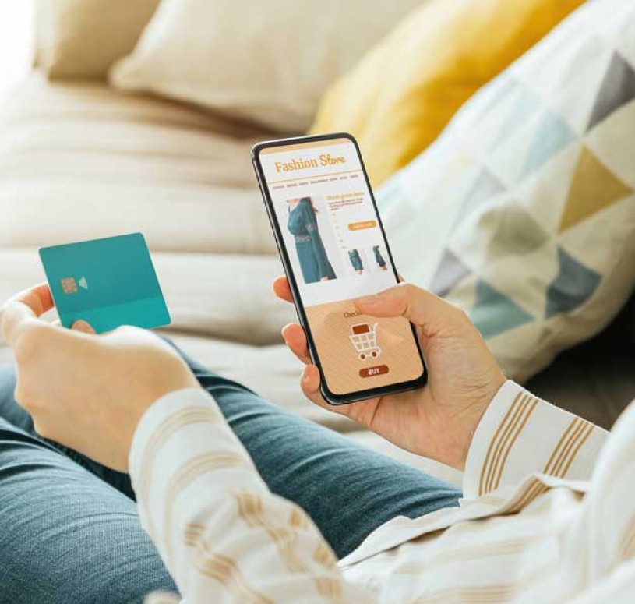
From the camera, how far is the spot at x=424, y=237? roughly 123.5 cm
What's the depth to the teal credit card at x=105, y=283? roughly 90.0 cm
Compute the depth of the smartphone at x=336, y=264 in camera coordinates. roughly 98.2 cm
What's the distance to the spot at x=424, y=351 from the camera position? roughly 99.0 cm
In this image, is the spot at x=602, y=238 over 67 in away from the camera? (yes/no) no
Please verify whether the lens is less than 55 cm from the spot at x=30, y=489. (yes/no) no
